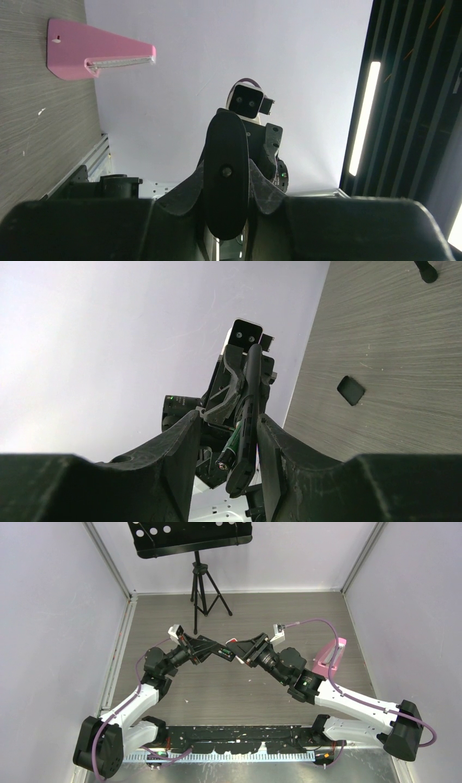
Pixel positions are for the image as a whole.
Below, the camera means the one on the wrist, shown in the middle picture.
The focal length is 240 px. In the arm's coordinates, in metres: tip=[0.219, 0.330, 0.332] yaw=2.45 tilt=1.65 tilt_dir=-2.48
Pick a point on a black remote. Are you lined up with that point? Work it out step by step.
Black remote: at (246, 418)
Where the gripper would land, going straight down: (245, 424)
Error right in the picture: about -0.001 m
Error up in the picture: about 0.006 m
Picture right, in the arm's axes = (cos(yaw), sin(yaw)) = (cos(2.45), sin(2.45)) = (-0.770, 0.638)
Picture up, in the arm's axes = (-sin(yaw), cos(yaw)) = (-0.638, -0.770)
Move = error right * picture right + error up * picture up = -0.001 * (-0.770, 0.638) + 0.006 * (-0.638, -0.770) = (-0.003, -0.005) m
Goal = tip + move = (0.219, 0.330) + (-0.003, -0.005) = (0.216, 0.325) m
Length of the move = sqrt((-0.003)^2 + (-0.005)^2) = 0.006 m
Lined up (within 0.02 m)? 0.006 < 0.02, so yes
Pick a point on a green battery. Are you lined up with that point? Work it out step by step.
Green battery: at (231, 446)
Where the gripper would land, going straight down: (245, 424)
Error right in the picture: about -0.010 m
Error up in the picture: about -0.013 m
Picture right, in the arm's axes = (cos(yaw), sin(yaw)) = (cos(2.45), sin(2.45)) = (-0.770, 0.638)
Picture up, in the arm's axes = (-sin(yaw), cos(yaw)) = (-0.638, -0.770)
Move = error right * picture right + error up * picture up = -0.010 * (-0.770, 0.638) + (-0.013) * (-0.638, -0.770) = (0.016, 0.004) m
Goal = tip + move = (0.219, 0.330) + (0.016, 0.004) = (0.235, 0.334) m
Length of the move = sqrt(0.016^2 + 0.004^2) = 0.016 m
Lined up (within 0.02 m)? 0.016 < 0.02, so yes
